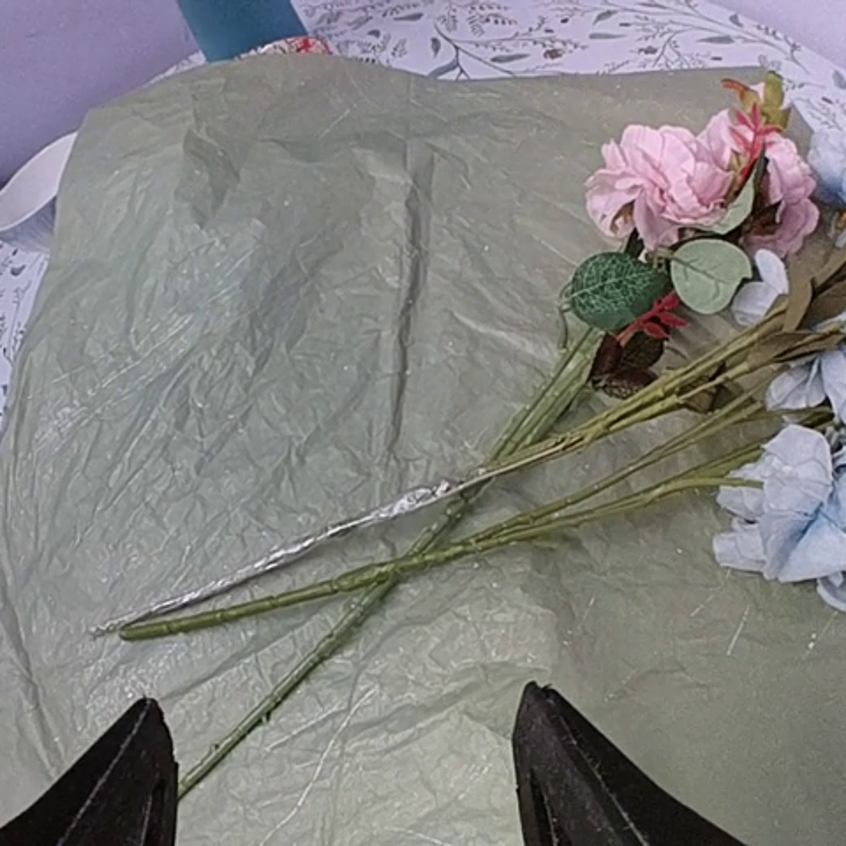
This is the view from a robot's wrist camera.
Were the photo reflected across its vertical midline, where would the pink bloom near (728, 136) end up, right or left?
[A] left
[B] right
A
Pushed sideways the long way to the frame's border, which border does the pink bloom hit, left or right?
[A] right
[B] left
B
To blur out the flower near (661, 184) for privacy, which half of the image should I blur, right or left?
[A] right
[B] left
A
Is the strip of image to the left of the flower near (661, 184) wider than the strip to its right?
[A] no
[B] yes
B
